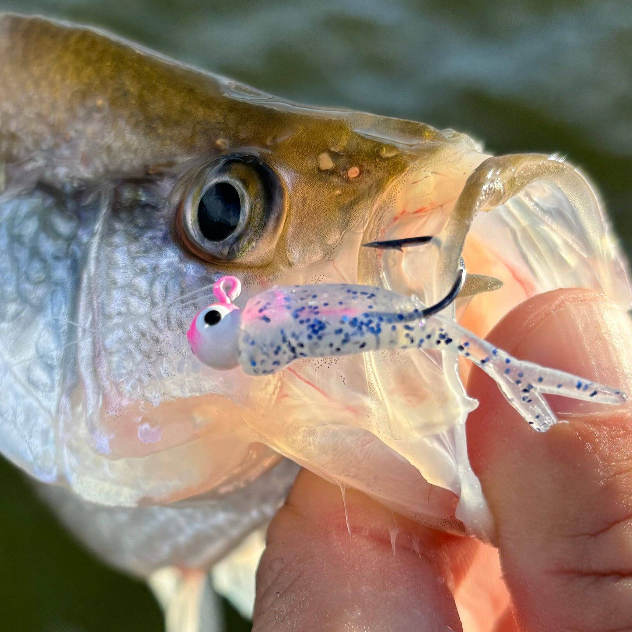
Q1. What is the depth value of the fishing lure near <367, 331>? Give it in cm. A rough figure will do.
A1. 10 centimetres.

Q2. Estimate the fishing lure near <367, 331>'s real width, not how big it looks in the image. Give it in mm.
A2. 12 millimetres.

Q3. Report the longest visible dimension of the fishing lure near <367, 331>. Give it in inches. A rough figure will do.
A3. 2 inches.

